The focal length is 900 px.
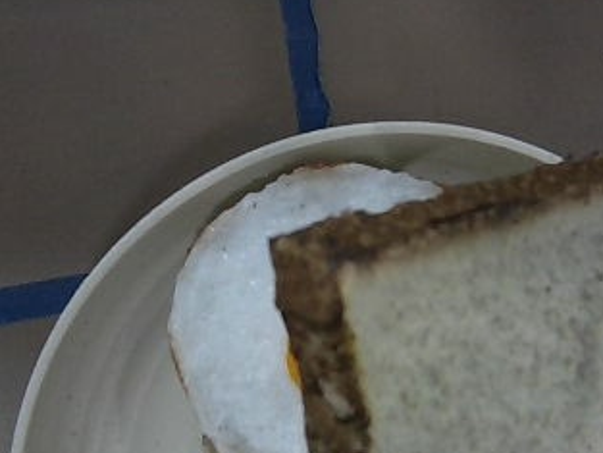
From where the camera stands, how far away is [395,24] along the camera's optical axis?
0.828 feet

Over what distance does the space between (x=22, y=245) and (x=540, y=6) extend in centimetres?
16.0

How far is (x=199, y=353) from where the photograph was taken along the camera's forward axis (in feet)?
0.736

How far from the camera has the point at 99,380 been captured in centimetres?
23.4

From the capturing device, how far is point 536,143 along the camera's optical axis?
258 mm

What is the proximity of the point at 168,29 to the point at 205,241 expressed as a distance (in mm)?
63

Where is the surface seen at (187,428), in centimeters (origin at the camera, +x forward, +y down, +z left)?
(24.4, 5.5, 3.1)

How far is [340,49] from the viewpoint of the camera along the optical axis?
251 millimetres

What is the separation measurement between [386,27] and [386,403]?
0.141 metres

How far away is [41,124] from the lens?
0.244 meters

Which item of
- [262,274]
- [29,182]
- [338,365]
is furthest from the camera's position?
[29,182]

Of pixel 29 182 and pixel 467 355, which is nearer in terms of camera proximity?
pixel 467 355

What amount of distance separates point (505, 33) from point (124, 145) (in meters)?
0.112

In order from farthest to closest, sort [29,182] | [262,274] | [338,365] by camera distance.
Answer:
1. [29,182]
2. [262,274]
3. [338,365]

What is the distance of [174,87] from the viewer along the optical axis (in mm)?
247

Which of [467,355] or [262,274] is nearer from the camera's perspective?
[467,355]

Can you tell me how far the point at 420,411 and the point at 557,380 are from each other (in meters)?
0.031

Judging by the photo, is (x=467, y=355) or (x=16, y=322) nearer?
(x=467, y=355)

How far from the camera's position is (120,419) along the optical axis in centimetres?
24.0

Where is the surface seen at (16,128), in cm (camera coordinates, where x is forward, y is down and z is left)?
(24.3, -2.6, 7.7)

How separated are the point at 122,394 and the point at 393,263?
0.126 metres

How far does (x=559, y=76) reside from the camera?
0.845 ft

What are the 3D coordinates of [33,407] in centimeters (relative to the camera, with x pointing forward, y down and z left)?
(21.9, 4.4, 6.6)
